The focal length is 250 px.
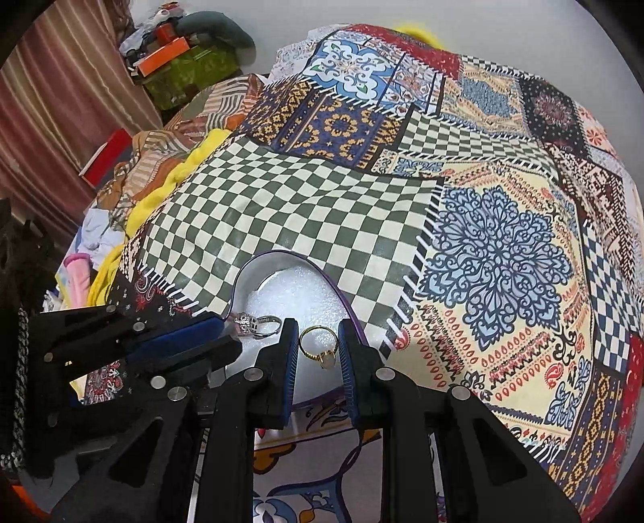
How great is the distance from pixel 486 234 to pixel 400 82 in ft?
0.918

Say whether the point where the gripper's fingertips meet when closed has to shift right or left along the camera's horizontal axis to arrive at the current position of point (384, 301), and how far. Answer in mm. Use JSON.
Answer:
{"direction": "right", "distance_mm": 44}

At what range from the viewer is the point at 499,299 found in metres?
0.128

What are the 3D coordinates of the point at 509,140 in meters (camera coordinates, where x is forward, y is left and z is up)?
(0.217, -0.256, 0.165)

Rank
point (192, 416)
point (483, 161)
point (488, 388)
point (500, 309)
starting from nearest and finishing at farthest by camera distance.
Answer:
point (192, 416)
point (488, 388)
point (500, 309)
point (483, 161)

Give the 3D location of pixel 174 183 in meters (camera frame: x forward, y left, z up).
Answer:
(0.312, 0.205, 0.122)

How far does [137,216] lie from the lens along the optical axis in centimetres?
31.5

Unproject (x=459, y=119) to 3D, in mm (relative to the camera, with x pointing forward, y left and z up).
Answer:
(263, -208, 209)

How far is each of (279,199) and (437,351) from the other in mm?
173

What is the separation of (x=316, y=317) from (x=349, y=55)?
388 mm

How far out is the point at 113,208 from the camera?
1.711 feet

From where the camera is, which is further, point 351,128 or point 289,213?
point 351,128

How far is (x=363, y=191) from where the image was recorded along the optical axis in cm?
20.8

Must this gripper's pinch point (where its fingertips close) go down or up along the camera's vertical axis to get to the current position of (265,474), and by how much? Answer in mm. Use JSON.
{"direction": "down", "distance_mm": 79}

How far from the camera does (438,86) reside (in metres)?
0.294

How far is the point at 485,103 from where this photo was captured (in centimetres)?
28.8

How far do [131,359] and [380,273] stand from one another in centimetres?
15.5

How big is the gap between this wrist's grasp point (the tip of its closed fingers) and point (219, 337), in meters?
0.053

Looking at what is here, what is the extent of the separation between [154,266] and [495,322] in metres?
0.290

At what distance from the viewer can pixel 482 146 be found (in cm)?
22.3

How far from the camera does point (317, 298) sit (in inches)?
5.63

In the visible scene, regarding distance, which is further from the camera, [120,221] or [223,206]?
[120,221]

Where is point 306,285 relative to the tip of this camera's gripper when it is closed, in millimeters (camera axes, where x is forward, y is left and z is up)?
(19, 5, 25)

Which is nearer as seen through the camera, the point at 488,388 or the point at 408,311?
the point at 488,388

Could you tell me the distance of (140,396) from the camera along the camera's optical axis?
2.92 inches

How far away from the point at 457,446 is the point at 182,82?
1500mm

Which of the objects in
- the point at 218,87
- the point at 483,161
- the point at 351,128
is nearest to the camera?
the point at 483,161
